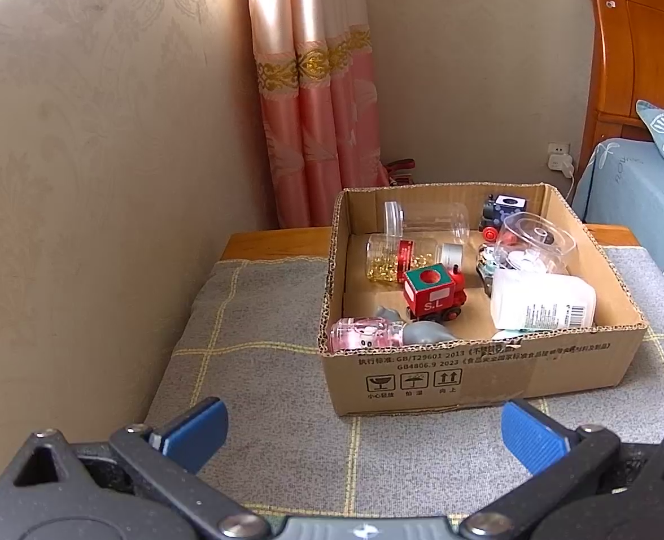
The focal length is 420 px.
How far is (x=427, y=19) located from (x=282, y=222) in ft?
2.751

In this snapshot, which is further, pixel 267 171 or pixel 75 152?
pixel 267 171

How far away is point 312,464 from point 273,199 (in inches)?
25.12

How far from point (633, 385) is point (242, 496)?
0.341m

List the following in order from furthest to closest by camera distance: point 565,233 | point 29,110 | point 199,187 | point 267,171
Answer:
point 267,171 > point 199,187 > point 565,233 > point 29,110

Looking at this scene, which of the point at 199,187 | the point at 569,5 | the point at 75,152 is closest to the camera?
the point at 75,152

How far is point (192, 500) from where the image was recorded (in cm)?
6.5

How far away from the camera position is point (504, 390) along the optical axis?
29.3 centimetres

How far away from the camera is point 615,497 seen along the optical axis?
2.10 inches

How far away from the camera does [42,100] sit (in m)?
0.233

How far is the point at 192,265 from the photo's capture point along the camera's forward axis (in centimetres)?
48.9

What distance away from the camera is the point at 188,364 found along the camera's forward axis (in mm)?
382

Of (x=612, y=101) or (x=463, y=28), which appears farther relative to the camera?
(x=463, y=28)

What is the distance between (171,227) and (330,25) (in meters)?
0.461

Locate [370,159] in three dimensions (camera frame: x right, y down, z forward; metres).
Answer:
(0.097, -0.288, 1.071)

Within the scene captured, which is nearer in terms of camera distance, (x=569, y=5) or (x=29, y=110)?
(x=29, y=110)

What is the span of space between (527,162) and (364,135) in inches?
27.19

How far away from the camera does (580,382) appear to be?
28.8 cm

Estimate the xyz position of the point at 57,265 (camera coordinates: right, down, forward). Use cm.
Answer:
(-20.2, -0.8, 26.3)

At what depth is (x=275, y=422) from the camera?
32.0cm

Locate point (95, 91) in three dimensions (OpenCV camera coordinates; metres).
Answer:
(-0.204, -0.155, 0.296)

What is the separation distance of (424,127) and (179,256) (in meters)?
1.088

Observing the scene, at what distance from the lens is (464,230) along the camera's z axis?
0.450 meters
